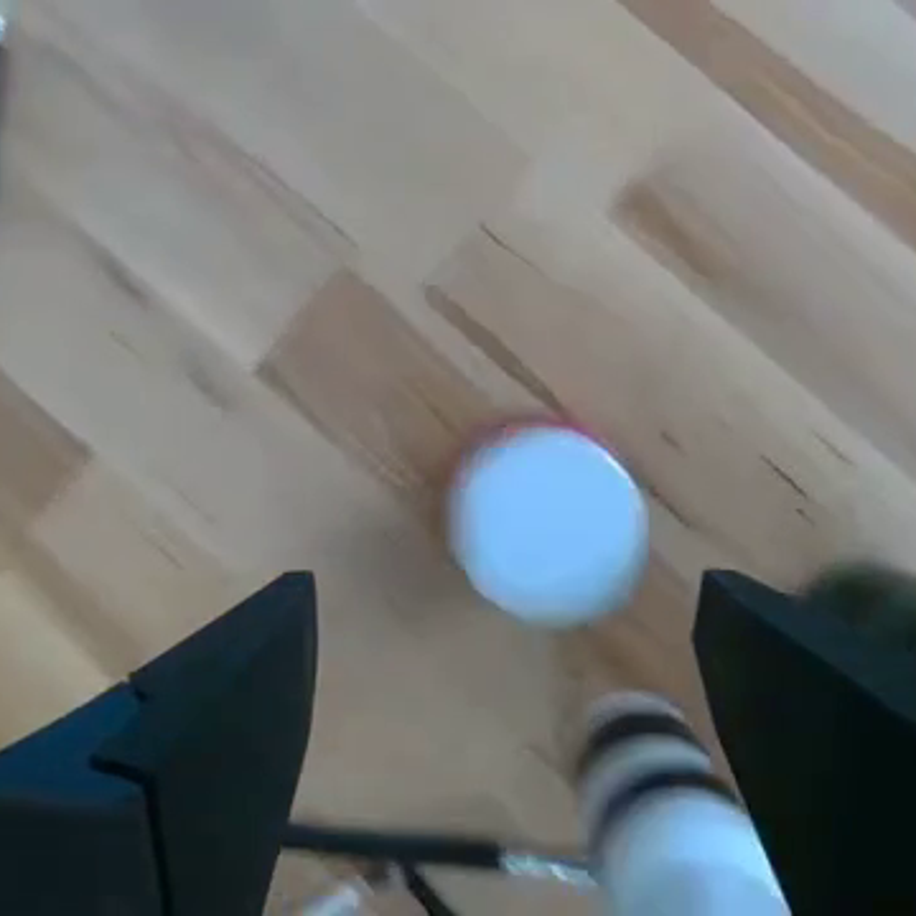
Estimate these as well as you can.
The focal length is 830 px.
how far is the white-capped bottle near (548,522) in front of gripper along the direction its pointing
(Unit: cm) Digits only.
1.0
